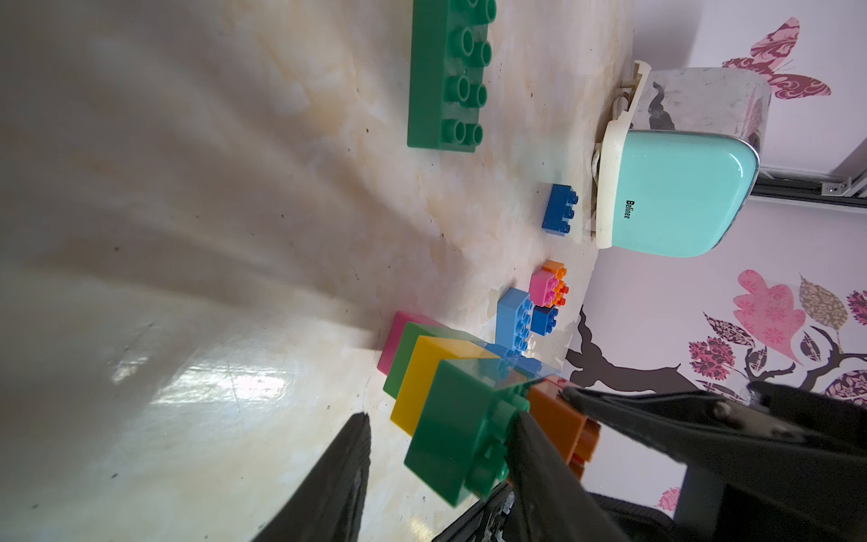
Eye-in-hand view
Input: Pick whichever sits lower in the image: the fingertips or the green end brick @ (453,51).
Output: the fingertips
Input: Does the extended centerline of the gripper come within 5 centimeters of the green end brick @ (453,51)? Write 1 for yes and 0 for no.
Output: 0
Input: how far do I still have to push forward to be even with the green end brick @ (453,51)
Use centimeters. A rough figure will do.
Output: 8 centimeters
